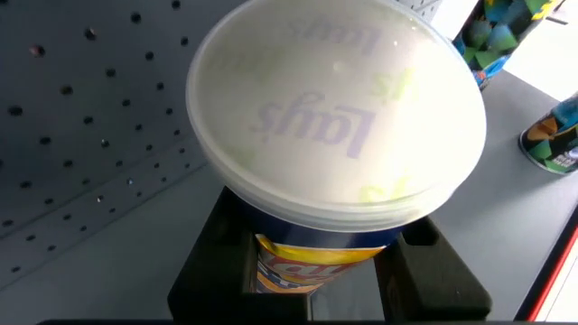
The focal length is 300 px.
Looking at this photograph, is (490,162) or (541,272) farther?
(490,162)

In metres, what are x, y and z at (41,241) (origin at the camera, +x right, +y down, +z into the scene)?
(-0.187, 0.054, 0.218)

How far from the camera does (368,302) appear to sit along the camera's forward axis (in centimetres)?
23.8

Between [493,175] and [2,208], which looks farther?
[493,175]

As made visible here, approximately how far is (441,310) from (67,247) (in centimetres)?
27.6

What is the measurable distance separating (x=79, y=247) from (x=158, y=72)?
0.155m

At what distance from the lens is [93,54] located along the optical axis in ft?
0.581

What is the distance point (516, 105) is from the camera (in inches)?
15.33

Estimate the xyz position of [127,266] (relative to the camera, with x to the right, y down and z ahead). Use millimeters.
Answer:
(-131, 78, 235)

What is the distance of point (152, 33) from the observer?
19.4 cm

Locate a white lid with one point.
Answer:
[336, 126]

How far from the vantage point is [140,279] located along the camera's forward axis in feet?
0.762

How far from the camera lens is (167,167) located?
275 mm

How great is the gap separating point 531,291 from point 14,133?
40.1cm

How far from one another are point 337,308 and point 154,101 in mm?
218

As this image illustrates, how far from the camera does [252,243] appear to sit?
0.081 m

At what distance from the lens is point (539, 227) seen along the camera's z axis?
0.945 feet

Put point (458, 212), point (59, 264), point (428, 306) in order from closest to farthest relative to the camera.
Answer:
1. point (428, 306)
2. point (59, 264)
3. point (458, 212)
